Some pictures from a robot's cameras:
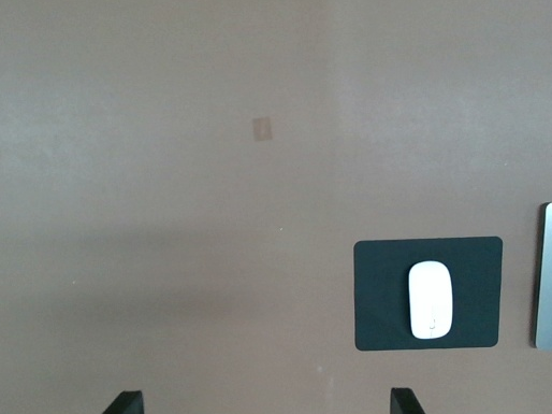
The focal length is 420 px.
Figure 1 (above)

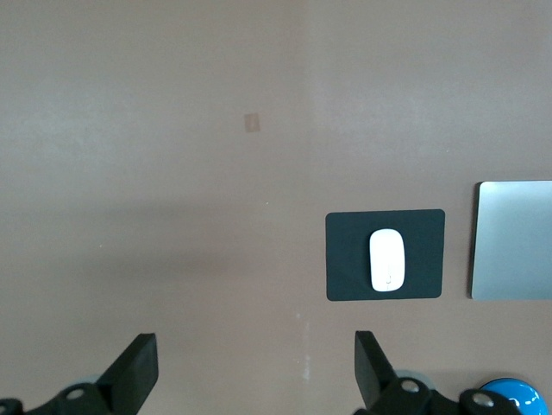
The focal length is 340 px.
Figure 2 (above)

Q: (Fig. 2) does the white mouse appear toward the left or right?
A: right
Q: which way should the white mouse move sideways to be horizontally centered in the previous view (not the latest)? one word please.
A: left
